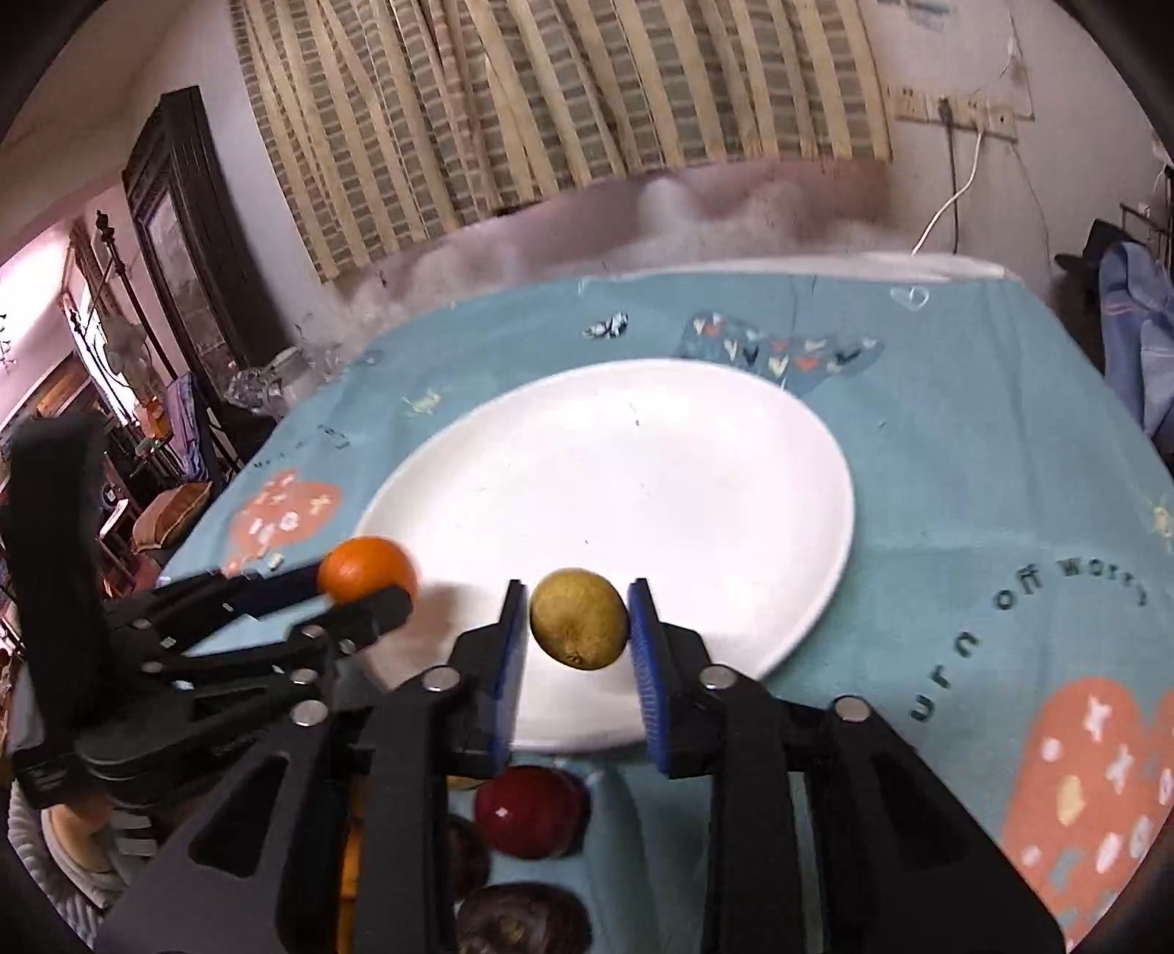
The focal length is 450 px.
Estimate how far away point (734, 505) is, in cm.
22.0
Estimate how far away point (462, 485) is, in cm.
29.4
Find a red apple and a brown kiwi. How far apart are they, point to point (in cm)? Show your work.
Red apple: pixel (528, 811), depth ≈ 11.9 cm
Brown kiwi: pixel (578, 617), depth ≈ 11.1 cm
Offset in the image plane ≈ 7.7 cm
Depth offset = 11.9 − 11.1 = 0.8 cm
Total distance = √(offset in the image plane² + depth offset²) = √(7.7² + 0.8²) = 7.7 cm
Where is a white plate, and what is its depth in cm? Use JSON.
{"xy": [660, 477], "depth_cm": 25.4}
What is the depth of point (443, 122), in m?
0.676
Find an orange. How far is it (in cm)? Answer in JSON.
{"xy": [365, 569], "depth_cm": 16.5}
